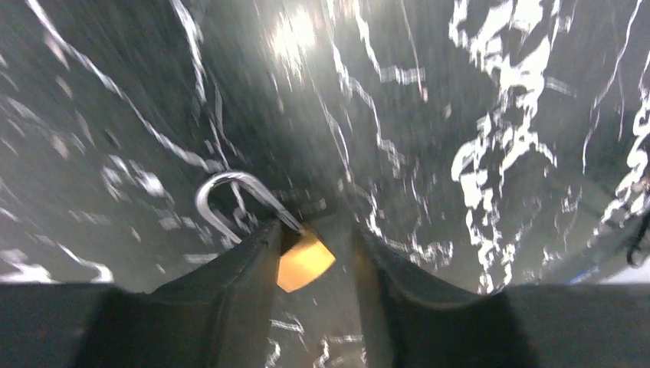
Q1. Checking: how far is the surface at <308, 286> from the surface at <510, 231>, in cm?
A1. 15.7 cm

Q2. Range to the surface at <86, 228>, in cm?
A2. 11.8 cm

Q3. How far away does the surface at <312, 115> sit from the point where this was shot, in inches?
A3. 5.0 in

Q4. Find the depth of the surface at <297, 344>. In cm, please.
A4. 22.1 cm

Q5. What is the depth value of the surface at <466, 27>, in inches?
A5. 5.1 in

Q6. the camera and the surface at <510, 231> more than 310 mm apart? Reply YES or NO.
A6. NO

